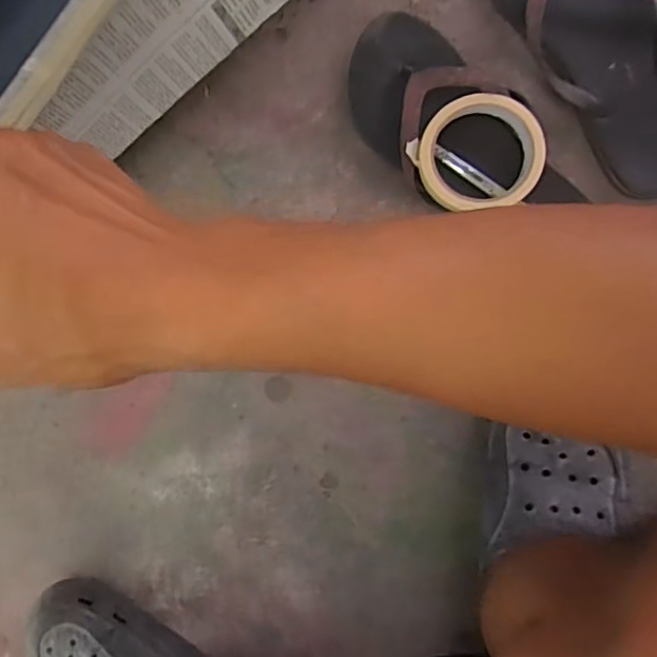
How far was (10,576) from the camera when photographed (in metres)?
0.622

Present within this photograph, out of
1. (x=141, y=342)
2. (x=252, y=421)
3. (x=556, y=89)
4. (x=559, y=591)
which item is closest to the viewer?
(x=141, y=342)

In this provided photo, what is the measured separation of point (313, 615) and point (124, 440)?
25.0cm

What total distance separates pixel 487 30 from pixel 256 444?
43.3 cm

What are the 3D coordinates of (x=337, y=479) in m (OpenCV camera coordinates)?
(0.006, 0.140, 0.579)

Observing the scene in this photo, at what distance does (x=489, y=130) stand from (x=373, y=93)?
0.343 feet

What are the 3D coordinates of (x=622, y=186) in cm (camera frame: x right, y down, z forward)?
(23.9, -11.9, 51.3)

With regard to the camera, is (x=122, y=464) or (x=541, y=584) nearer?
(x=541, y=584)

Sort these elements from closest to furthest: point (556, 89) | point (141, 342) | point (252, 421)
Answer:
1. point (141, 342)
2. point (556, 89)
3. point (252, 421)

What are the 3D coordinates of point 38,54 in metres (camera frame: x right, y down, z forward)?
(-0.183, -0.173, 0.348)

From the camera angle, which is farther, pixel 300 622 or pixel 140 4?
pixel 300 622

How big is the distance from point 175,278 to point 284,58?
425 mm

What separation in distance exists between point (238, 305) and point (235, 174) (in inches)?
15.78

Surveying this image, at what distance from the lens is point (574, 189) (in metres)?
0.516

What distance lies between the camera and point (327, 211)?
551 mm

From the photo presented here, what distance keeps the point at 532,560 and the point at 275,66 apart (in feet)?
1.470

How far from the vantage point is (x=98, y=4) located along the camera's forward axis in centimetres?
35.2

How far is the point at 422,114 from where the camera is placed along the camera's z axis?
0.500 meters

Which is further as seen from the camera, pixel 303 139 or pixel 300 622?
pixel 300 622

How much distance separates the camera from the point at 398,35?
1.665 ft

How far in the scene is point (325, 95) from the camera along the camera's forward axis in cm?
53.9

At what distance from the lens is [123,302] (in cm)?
18.3

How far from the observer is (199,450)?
0.593 metres
